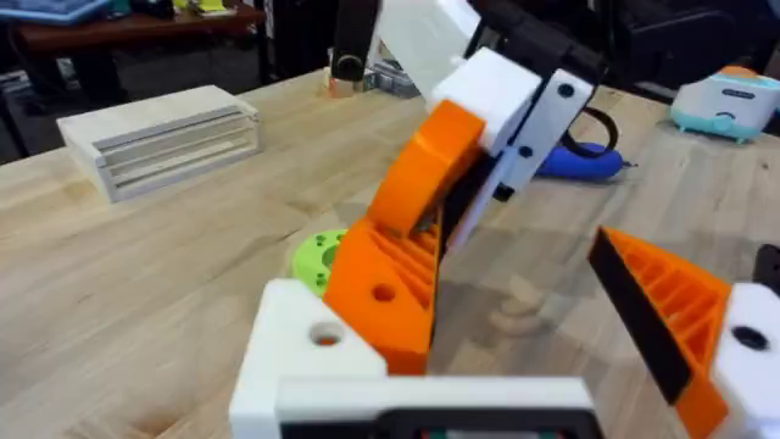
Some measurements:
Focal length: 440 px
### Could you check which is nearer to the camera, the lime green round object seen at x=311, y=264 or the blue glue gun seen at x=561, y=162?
lime green round object

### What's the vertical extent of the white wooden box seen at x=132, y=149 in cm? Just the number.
5.4

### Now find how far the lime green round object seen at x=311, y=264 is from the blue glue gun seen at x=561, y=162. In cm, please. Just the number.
34.2

